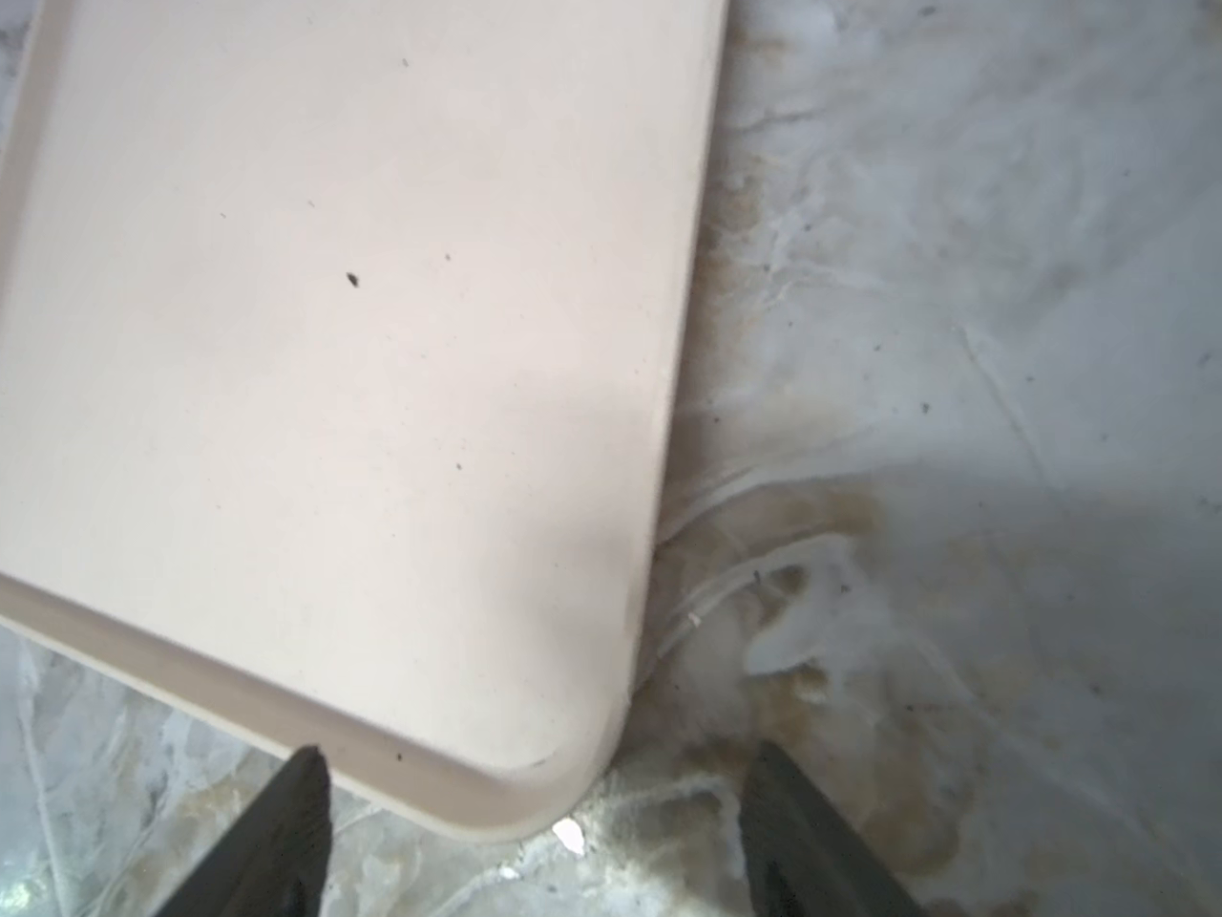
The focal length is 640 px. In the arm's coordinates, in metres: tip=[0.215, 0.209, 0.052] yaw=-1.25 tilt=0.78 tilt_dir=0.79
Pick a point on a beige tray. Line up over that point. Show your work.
Beige tray: pixel (299, 443)
Spot straight below the gripper: (622, 723)
Error right in the picture ~ -0.091 m
Error up in the picture ~ 0.060 m
Picture right, in the arm's axes = (cos(yaw), sin(yaw)) = (cos(-1.25), sin(-1.25)) = (0.315, -0.949)
Picture up, in the arm's axes = (-sin(yaw), cos(yaw)) = (0.949, 0.315)
Move = error right * picture right + error up * picture up = -0.091 * (0.315, -0.949) + 0.060 * (0.949, 0.315) = (0.028, 0.105) m
New position = tip + move = (0.215, 0.209) + (0.028, 0.105) = (0.243, 0.314) m
Length of the move = sqrt(0.028**2 + 0.105**2) = 0.109 m
Lined up before the move (within 0.02 m)? 0.109 >= 0.02, so no
